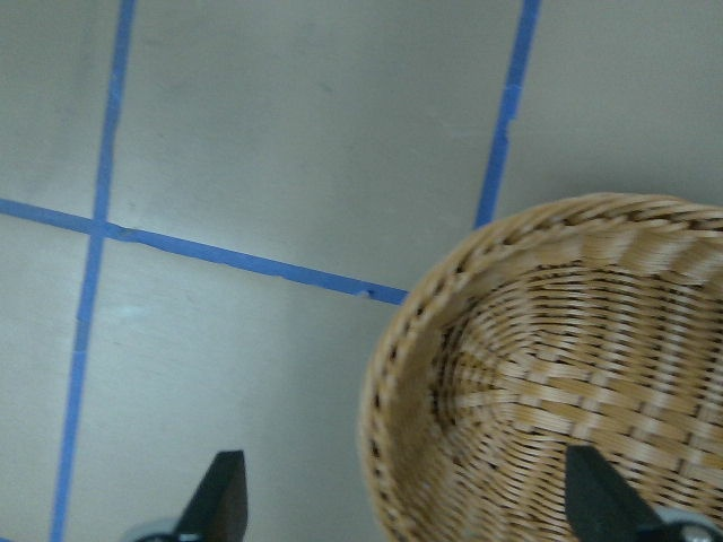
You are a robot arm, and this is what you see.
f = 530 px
### Is the surface at column 568, row 213 more than 0.5 m from where the picture was taken? Reply YES or NO.
NO

### Not the pixel distance, the real one: how far is the surface at column 77, row 431 from the surface at column 338, row 399? Reply in plain English.
Estimated: 0.182 m.

### Tell me how far it is between the surface at column 568, row 213 and the surface at column 67, row 416. Reply in plain English.
Roughly 0.340 m.

